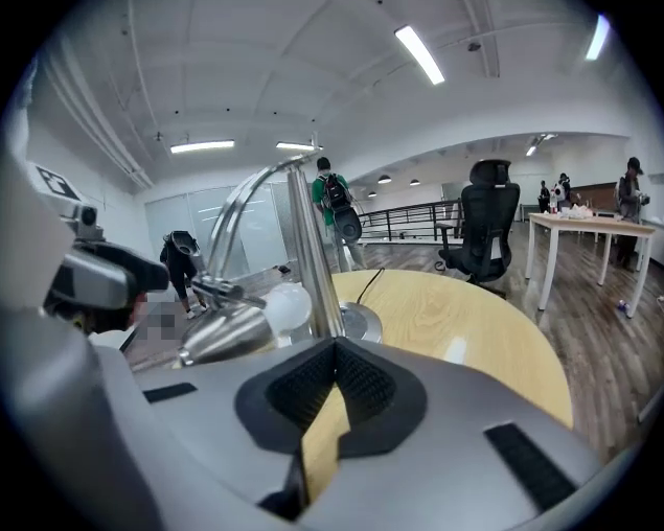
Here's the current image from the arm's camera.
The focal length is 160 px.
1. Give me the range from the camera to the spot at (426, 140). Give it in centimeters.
262.3 centimeters.
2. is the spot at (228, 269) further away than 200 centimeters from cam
Yes.
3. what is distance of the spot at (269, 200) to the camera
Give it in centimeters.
422.2 centimeters.
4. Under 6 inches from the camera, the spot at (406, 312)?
No.
